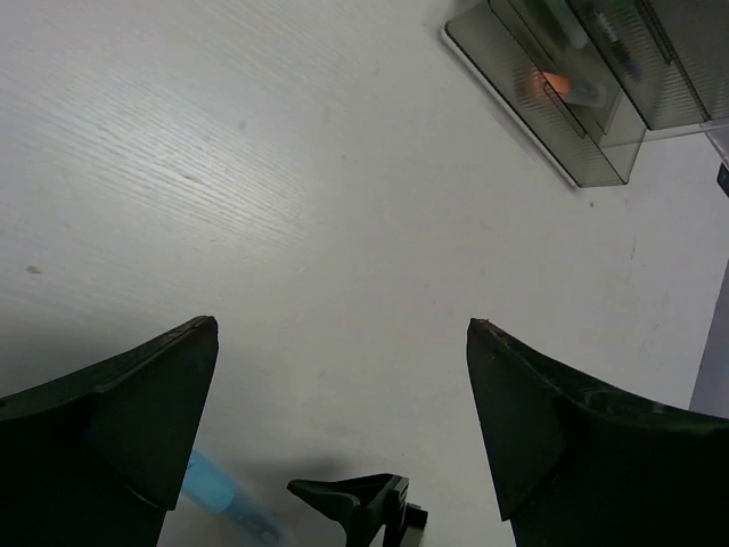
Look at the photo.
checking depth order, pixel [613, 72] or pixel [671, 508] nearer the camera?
pixel [671, 508]
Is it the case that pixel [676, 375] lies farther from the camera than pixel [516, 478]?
yes
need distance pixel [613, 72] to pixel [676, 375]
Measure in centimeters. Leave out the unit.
48.0
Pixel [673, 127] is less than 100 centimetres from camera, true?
yes
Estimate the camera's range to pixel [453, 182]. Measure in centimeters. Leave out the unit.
40.0
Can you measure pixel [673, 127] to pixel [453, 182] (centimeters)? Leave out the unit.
23.8
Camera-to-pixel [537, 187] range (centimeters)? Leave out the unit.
46.0
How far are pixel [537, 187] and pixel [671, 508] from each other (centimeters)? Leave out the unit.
44.7
